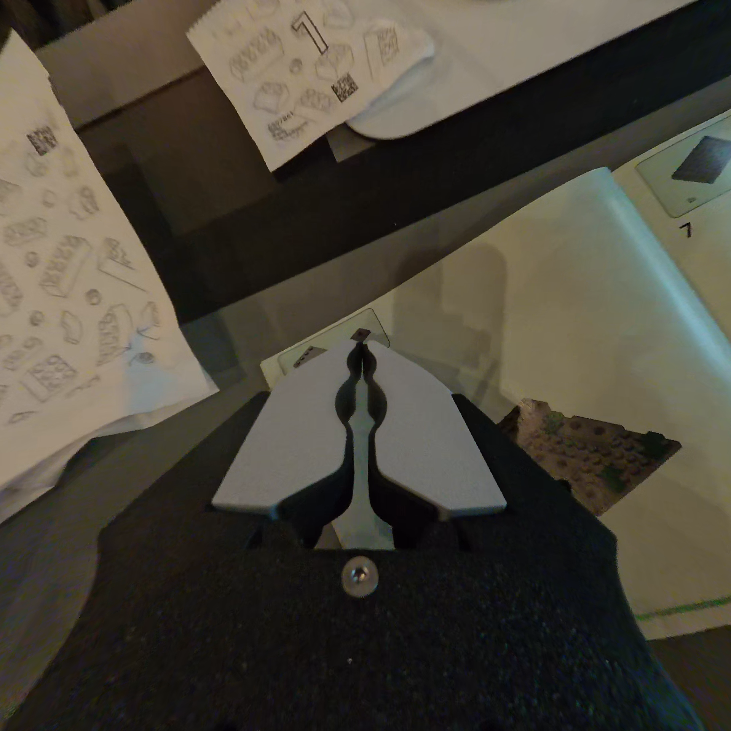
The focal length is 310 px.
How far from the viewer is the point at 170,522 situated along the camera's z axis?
0.196 ft

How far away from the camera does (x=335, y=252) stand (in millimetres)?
159

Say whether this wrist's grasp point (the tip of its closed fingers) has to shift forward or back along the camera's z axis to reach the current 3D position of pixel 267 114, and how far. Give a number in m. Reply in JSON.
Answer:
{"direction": "forward", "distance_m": 0.020}

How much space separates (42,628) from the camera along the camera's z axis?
15.5 centimetres

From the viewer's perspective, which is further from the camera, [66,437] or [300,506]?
[66,437]

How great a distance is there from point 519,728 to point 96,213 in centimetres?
20.8

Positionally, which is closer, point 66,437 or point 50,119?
point 66,437

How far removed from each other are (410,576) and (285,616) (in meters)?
0.020

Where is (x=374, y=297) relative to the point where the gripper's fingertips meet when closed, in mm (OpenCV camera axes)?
(6, -25, 11)

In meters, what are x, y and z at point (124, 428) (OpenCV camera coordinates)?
(-0.102, 0.027, 0.130)

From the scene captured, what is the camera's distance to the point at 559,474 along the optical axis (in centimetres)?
13.3

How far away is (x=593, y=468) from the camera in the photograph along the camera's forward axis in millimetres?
130

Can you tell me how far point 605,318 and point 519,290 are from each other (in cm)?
3.6

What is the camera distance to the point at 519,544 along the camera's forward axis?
0.190 feet

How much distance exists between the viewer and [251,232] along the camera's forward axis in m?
0.164

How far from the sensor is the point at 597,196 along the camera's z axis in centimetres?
13.0

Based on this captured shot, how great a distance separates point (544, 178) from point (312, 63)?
0.134 m

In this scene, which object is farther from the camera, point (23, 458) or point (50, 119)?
point (50, 119)

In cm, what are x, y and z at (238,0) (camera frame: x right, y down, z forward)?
(-6.8, -19.5, 16.4)

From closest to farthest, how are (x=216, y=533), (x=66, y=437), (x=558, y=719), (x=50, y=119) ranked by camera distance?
(x=558, y=719)
(x=216, y=533)
(x=66, y=437)
(x=50, y=119)

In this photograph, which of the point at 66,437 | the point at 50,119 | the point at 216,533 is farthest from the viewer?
the point at 50,119

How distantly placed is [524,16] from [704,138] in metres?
0.105

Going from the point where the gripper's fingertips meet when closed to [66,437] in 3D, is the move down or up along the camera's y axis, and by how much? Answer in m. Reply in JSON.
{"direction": "down", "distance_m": 0.036}

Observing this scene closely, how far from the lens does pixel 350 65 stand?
0.157 metres

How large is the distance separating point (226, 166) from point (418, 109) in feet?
0.350

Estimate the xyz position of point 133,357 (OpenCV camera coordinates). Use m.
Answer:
(-0.099, -0.003, 0.130)

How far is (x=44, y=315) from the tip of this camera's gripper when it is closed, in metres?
0.152
